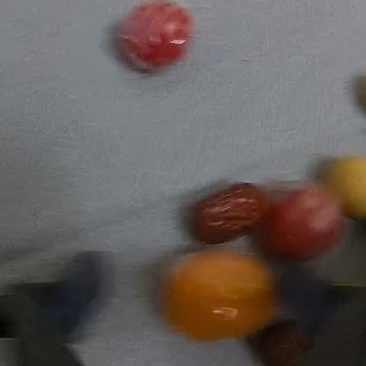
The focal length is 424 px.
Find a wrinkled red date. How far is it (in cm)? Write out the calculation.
Position in the image: (227, 213)
Edge pixels: (188, 228), (270, 197)
Size in pixels = √((270 − 188)² + (228 − 197)²) = 88 px
Real size ≈ 3.6 cm
Distance from the camera = focal length × real size ÷ size in pixels = 424 × 3.6 ÷ 88 = 17.3 cm
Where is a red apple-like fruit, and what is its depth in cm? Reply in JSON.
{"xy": [304, 221], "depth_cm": 16.0}
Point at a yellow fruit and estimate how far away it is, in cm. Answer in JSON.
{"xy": [355, 185], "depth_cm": 17.4}
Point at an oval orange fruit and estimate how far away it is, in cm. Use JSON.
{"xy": [219, 295], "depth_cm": 14.2}
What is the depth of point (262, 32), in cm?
20.5
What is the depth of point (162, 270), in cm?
16.5
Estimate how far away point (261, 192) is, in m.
0.172
